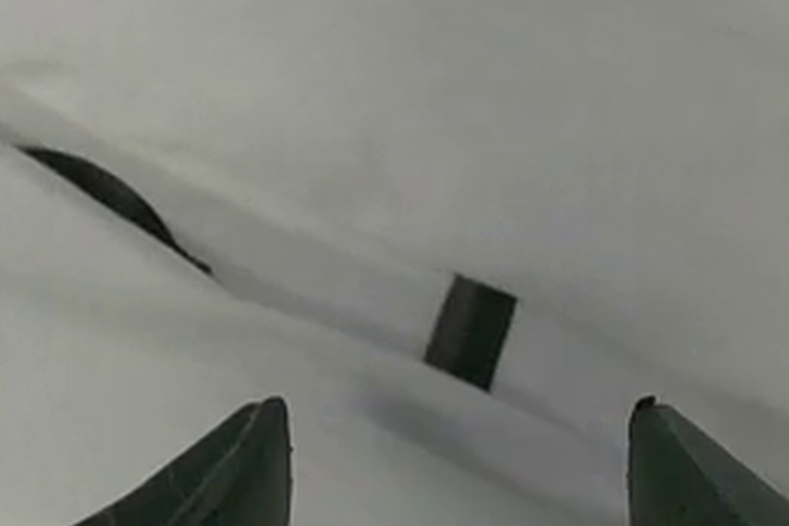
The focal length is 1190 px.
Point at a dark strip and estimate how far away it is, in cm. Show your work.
Pixel: (473, 331)
Endpoints: (456, 376), (487, 285)
Apparent span = √((487 - 456)² + (376 - 285)²) = 96 px
Physical span ≈ 1.5 cm
Depth = focal length · physical span / apparent span = 1190 · 1.5 / 96 = 18.6 cm
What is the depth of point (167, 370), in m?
0.192
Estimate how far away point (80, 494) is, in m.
0.200
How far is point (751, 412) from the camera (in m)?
0.177
